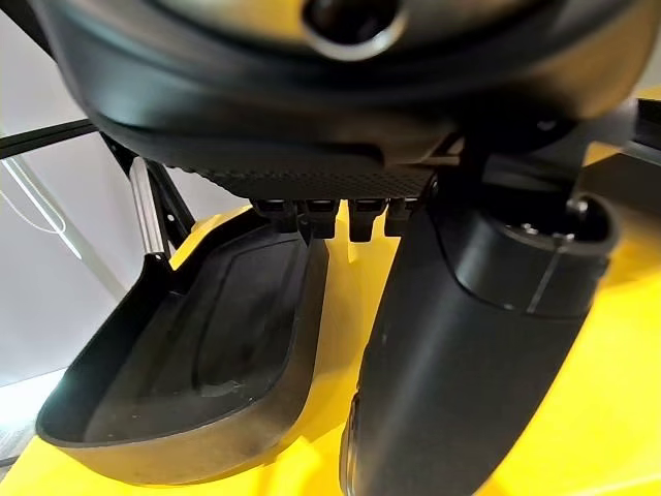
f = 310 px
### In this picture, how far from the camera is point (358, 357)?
Roughly 183 millimetres from the viewpoint.

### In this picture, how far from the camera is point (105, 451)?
The depth is 144 millimetres.

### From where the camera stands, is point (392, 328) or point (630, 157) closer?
The nearer one is point (392, 328).

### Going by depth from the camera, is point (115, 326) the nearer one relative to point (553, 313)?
no

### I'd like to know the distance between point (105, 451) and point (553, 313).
It comes to 187 millimetres.

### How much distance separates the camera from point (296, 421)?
Somewhere near 163 millimetres.

